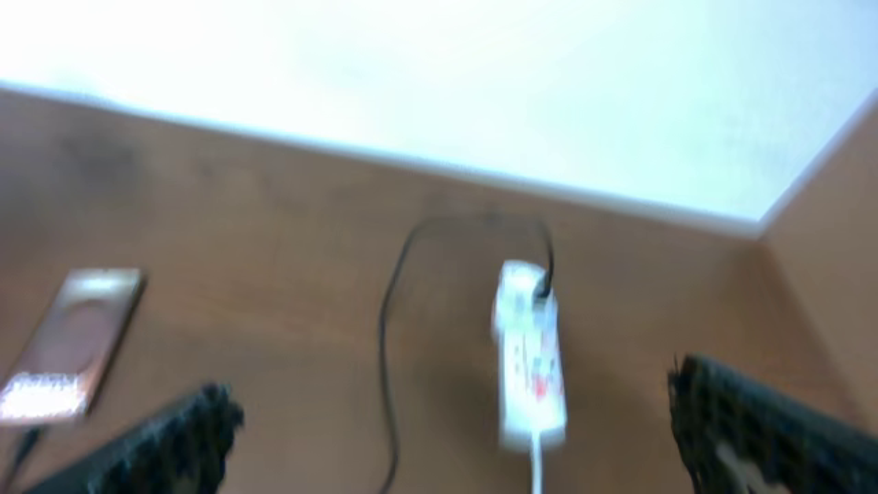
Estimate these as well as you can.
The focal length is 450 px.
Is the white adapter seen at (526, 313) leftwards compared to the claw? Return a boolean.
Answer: false
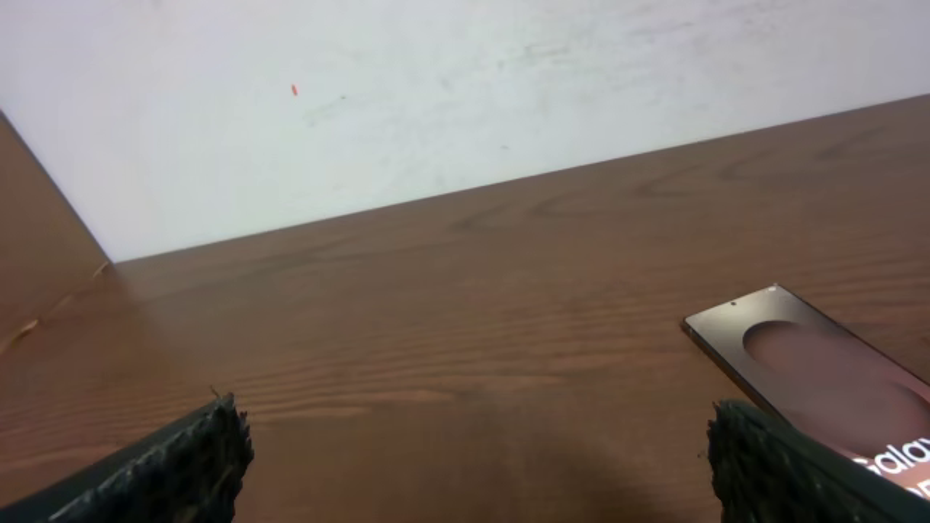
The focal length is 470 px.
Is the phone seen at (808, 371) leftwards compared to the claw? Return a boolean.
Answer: false
